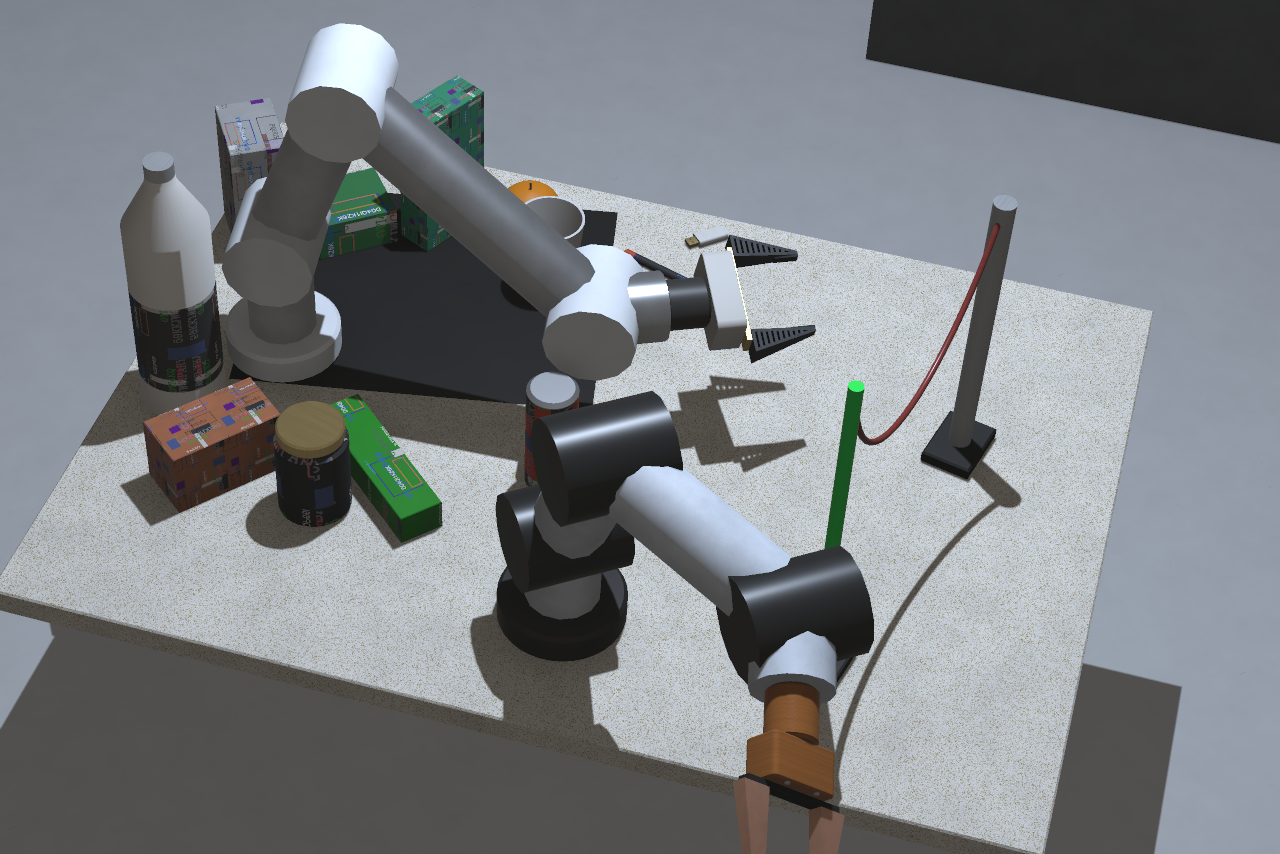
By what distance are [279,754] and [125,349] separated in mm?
769

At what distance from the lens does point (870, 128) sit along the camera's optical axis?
4065mm

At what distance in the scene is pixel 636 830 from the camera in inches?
121.28

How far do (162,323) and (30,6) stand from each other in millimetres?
1817

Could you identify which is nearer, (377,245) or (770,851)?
(377,245)

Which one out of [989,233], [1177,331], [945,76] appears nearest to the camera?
[989,233]

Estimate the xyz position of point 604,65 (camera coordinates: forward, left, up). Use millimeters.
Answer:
(4149, 58, 591)

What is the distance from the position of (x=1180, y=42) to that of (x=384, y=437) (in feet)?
6.223

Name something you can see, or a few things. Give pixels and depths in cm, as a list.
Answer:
- jar (312, 464): 248.3 cm

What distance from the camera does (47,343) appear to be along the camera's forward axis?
11.910 ft

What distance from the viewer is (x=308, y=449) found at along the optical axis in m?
2.472

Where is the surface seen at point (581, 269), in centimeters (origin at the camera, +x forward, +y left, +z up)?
(252.1, 5.8, 15.6)

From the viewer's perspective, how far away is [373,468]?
2.565 metres

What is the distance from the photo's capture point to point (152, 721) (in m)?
3.163

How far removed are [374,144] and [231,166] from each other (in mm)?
322

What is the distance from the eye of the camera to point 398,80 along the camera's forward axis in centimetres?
409.6

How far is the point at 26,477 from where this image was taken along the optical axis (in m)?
3.445

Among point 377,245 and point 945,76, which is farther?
point 945,76
